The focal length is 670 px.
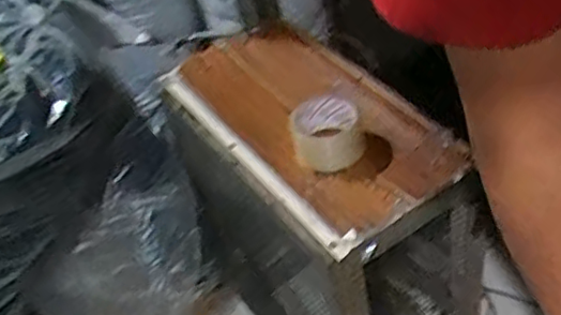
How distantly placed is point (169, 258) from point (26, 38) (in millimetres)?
369

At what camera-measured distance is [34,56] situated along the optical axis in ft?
3.104

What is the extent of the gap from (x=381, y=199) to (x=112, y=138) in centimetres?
45.8

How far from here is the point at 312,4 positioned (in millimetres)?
1718

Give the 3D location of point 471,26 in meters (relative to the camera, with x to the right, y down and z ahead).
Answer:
(0.092, -0.063, 0.318)

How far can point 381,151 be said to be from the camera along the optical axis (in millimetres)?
844

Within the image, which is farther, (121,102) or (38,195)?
(121,102)

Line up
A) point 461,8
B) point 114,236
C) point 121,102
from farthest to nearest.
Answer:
point 114,236 > point 121,102 > point 461,8

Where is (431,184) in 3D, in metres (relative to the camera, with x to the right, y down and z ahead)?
(0.179, 0.032, 0.780)

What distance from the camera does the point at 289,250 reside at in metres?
1.455

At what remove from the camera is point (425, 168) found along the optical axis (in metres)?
0.801

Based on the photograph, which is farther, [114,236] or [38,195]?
[114,236]

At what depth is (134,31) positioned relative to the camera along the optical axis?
5.205ft

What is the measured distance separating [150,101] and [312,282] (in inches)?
19.62

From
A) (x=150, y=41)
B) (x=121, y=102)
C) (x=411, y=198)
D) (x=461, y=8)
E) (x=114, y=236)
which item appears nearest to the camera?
(x=461, y=8)

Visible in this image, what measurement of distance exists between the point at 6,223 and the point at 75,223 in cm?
12.8

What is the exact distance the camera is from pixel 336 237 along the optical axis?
2.461 ft

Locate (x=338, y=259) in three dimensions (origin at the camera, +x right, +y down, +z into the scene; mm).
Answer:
(65, 115, 744)

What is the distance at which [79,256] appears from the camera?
115.6 cm

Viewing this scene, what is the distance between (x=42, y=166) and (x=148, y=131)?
191mm

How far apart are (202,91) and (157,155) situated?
16.5cm

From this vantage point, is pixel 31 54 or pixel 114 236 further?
pixel 114 236

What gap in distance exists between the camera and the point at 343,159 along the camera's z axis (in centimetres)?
84.0
